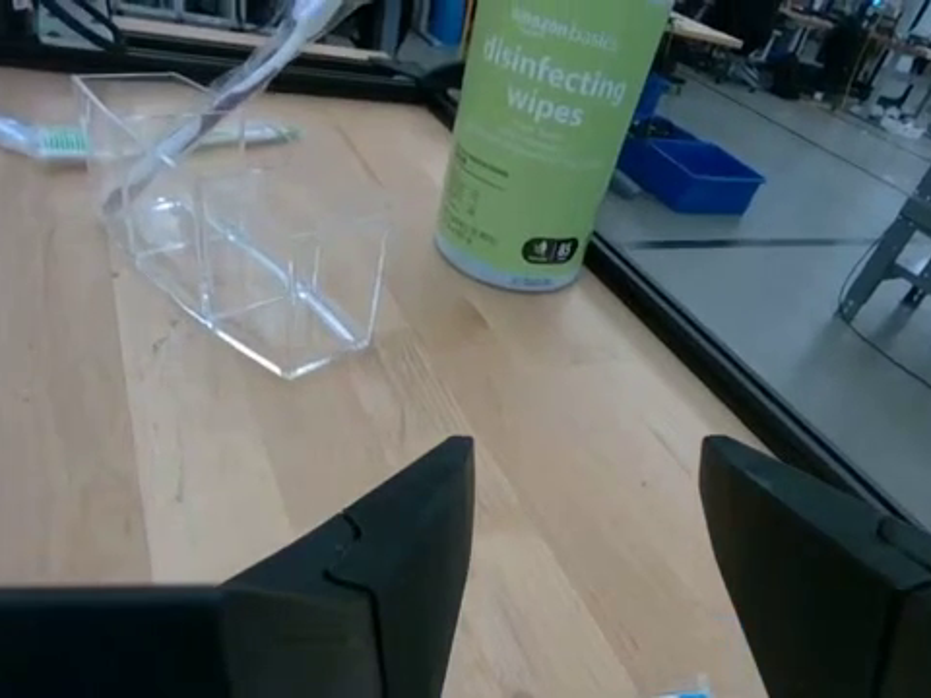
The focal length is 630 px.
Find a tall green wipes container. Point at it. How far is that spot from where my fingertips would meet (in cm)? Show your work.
Where the fingertips would meet: pixel (586, 458), depth ≈ 10.9 cm
Tall green wipes container: pixel (559, 51), depth ≈ 32.2 cm
Ahead = object depth - fingertip depth = 32.2 - 10.9 = 21.3 cm
Right of the fingertips ≈ 0.7 cm
Down from the fingertips ≈ -17.4 cm
Total distance = sqrt(ahead^2 + right^2 + down^2) = sqrt(21.3^2 + 0.7^2 + (-17.4)^2) = 27.5 cm
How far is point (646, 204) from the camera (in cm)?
312.4
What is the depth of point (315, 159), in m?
0.495
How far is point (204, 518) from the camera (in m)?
0.228
